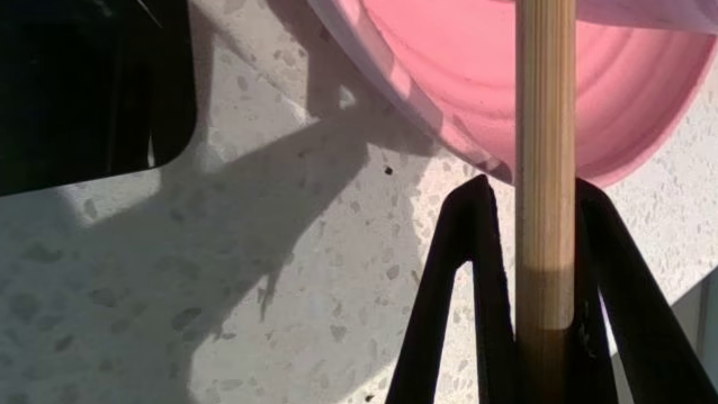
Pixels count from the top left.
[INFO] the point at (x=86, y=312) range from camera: 4.3 in
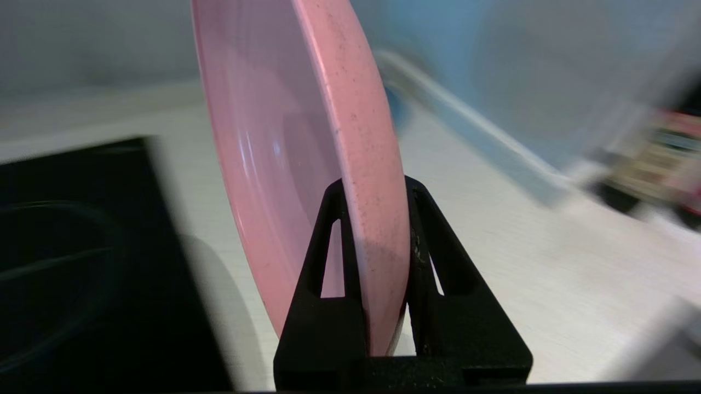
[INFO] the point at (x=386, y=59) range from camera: 29.0 in
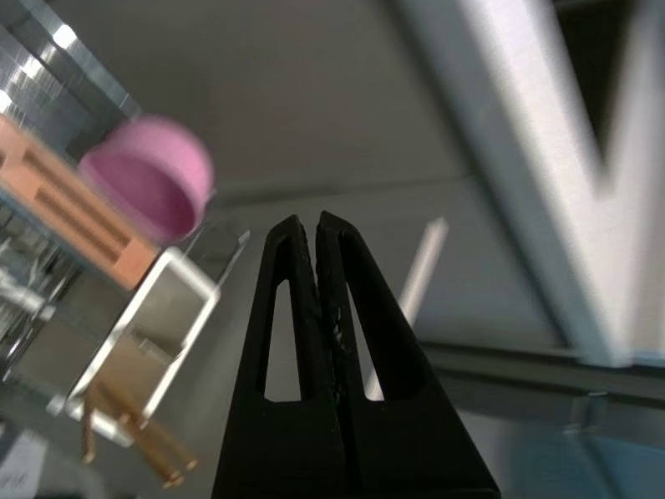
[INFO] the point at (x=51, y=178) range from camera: 16.2 in
